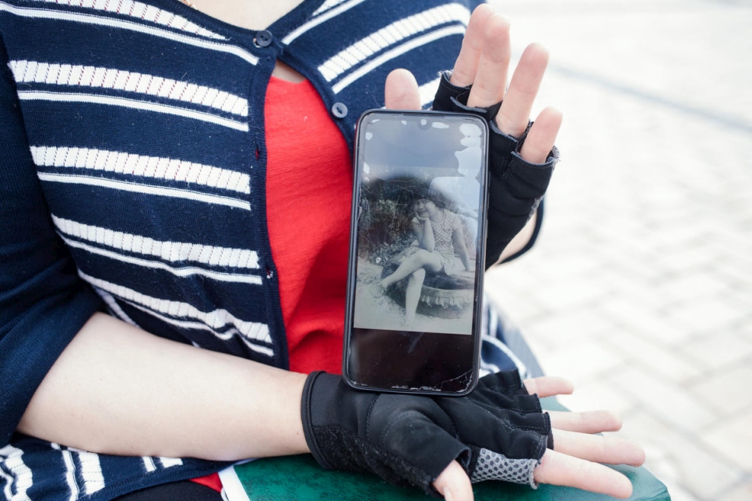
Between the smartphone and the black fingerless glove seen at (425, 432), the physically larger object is the smartphone.
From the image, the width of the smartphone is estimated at 7.5 centimeters.
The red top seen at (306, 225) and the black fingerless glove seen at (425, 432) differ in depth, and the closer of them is the black fingerless glove.
